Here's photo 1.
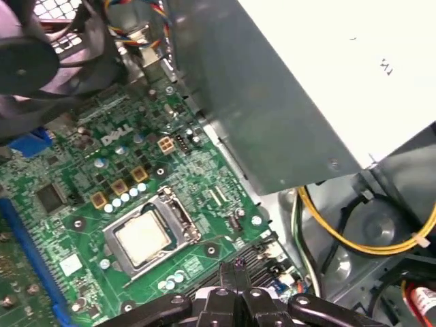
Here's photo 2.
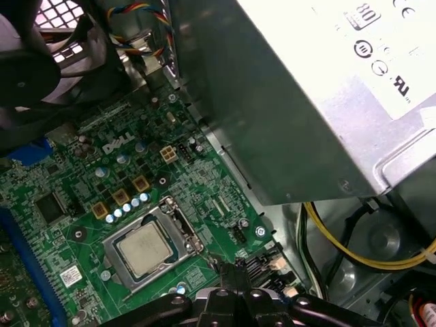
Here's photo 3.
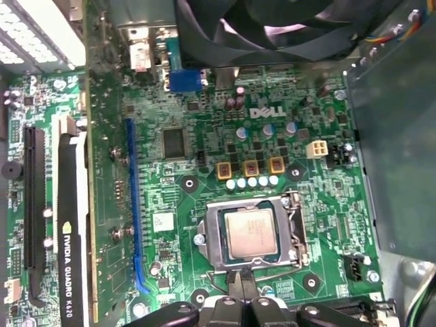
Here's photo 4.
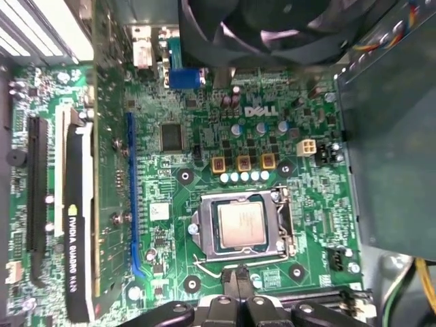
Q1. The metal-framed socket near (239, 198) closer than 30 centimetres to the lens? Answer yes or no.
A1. Yes.

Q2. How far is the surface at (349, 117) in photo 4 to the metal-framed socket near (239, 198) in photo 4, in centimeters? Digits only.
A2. 11.2

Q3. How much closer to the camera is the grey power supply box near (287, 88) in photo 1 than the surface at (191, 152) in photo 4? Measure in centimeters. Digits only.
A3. 10.1

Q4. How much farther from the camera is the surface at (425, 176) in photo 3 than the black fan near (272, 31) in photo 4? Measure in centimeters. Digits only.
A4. 2.5

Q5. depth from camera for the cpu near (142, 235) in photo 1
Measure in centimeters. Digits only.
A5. 20.6

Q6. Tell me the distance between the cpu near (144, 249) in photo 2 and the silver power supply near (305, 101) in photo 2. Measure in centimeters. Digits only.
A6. 16.5

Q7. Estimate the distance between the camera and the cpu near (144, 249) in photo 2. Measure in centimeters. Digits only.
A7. 20.1

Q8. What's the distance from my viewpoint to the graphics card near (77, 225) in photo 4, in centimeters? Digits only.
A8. 11.7

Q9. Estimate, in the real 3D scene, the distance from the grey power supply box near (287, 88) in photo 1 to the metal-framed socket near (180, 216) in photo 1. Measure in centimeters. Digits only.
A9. 14.3

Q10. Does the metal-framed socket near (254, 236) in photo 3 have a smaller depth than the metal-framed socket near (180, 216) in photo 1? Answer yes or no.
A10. Yes.

